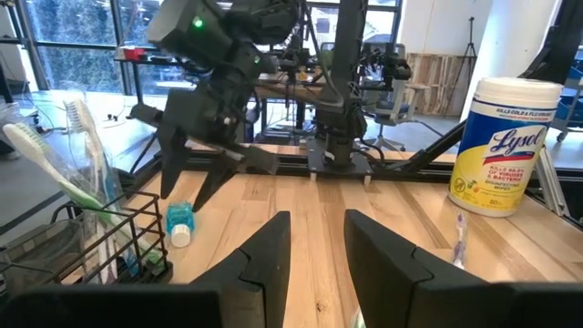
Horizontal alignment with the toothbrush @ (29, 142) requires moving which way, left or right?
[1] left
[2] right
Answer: 1
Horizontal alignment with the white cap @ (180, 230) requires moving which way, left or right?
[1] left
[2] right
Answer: 1
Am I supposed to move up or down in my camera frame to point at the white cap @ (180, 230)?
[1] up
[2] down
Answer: 2
